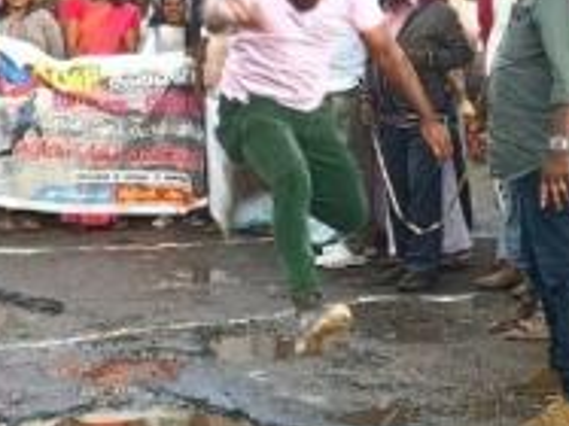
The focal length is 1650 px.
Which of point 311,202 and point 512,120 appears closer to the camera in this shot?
point 512,120

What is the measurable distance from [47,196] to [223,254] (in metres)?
1.78

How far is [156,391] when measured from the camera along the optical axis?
6259 mm

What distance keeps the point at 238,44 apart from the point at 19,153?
15.2ft

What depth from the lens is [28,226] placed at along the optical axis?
10.8 m

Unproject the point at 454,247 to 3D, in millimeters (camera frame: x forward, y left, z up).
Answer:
(8913, -927, -190)

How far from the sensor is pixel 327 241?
369 inches

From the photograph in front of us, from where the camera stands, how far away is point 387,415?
5.82 meters

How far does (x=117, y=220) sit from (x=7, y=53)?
4.36ft

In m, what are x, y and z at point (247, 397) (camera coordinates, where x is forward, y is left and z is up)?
(6.10, 0.13, -0.68)

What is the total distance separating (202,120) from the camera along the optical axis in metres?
10.8

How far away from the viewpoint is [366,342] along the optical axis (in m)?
7.12

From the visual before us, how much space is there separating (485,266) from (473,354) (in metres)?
2.23

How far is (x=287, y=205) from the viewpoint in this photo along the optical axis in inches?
255

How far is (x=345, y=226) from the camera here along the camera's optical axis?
7.03 metres

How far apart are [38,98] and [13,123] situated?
223 mm

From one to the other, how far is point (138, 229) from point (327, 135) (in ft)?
13.8

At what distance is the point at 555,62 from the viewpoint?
5.33m

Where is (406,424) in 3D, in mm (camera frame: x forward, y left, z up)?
(5696, -423, -735)
